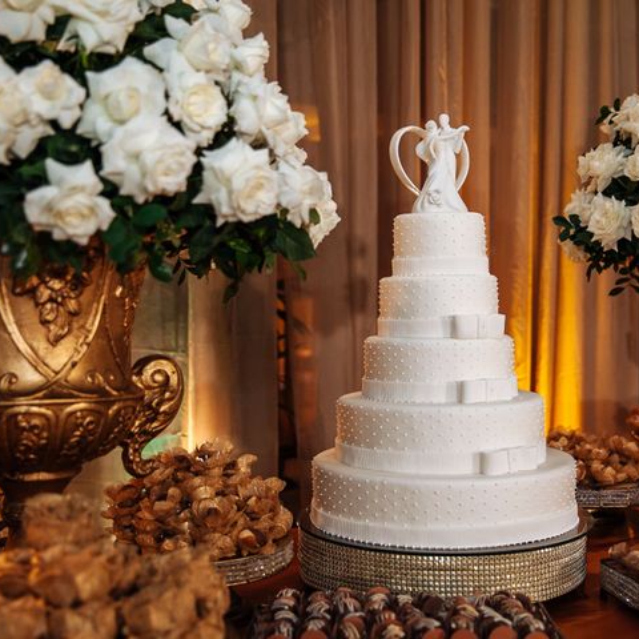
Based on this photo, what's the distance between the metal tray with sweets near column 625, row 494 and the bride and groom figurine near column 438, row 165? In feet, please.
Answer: approximately 2.4 ft
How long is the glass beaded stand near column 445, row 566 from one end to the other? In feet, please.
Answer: approximately 1.4 ft
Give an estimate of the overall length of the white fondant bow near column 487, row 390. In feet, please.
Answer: approximately 0.3 ft
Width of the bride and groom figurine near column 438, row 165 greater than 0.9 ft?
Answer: no
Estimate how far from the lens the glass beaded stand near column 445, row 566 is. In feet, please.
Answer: approximately 7.2 ft
